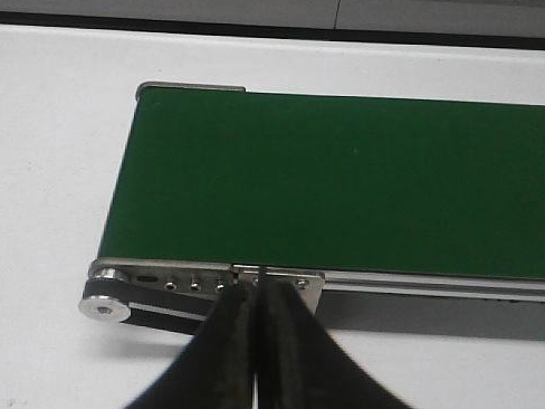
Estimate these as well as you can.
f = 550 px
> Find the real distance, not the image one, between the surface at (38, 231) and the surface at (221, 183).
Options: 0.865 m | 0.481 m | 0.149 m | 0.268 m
0.149 m
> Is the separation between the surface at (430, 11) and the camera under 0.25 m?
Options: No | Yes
No
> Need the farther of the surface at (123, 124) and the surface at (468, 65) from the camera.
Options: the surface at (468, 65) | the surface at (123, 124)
the surface at (468, 65)
